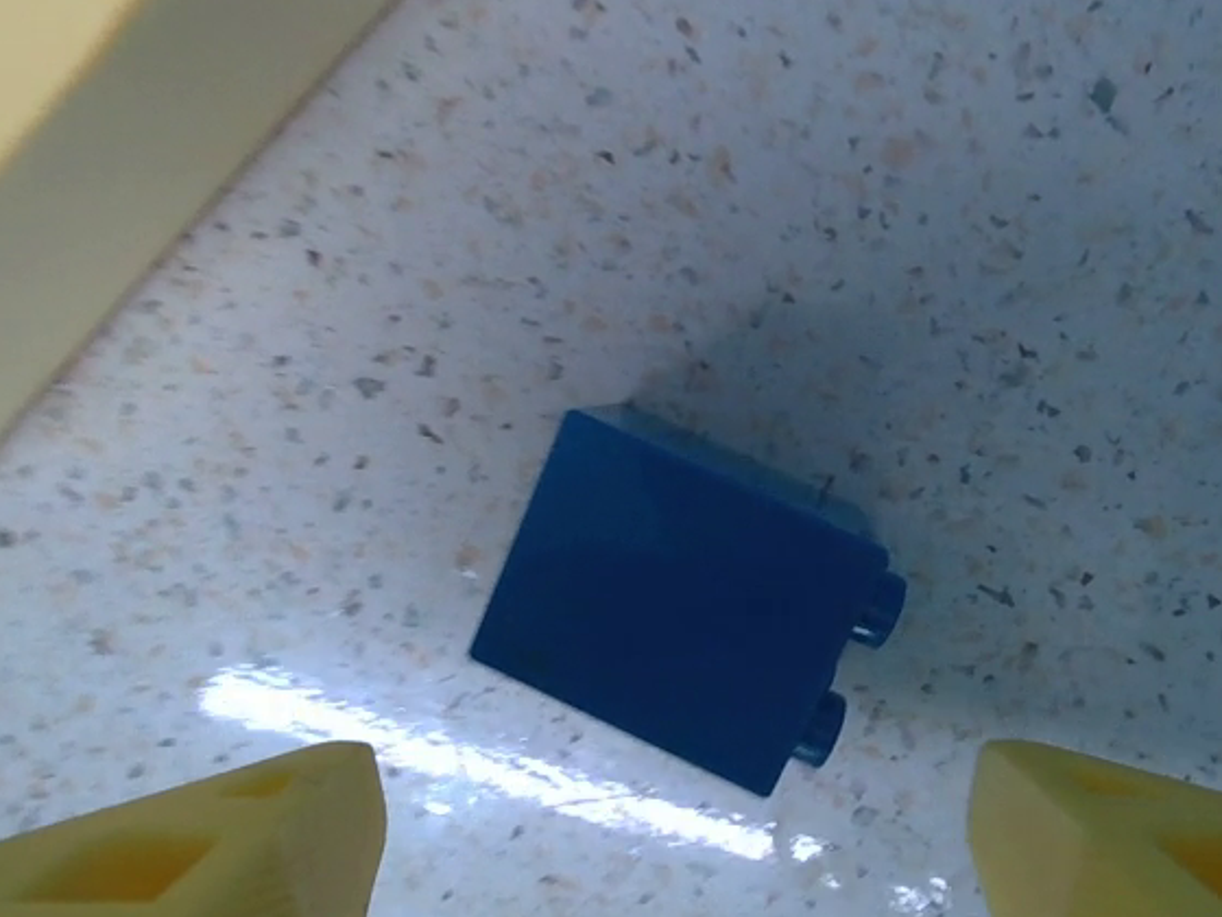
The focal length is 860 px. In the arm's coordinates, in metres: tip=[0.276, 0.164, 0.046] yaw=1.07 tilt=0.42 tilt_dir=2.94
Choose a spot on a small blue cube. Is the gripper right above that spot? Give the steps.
Small blue cube: pixel (686, 590)
Going straight down, the gripper lands at: (679, 769)
Error right in the picture ~ 0.000 m
Error up in the picture ~ 0.021 m
Picture right, in the arm's axes = (cos(yaw), sin(yaw)) = (cos(1.07), sin(1.07)) = (0.480, 0.877)
Picture up, in the arm's axes = (-sin(yaw), cos(yaw)) = (-0.877, 0.480)
Move = error right * picture right + error up * picture up = 0.000 * (0.480, 0.877) + 0.021 * (-0.877, 0.480) = (-0.018, 0.010) m
Target = tip + move = (0.276, 0.164) + (-0.018, 0.010) = (0.258, 0.174) m
Distance to move = sqrt((-0.018)**2 + 0.010**2) = 0.021 m
Lined up (within 0.02 m)? 0.021 >= 0.02, so no
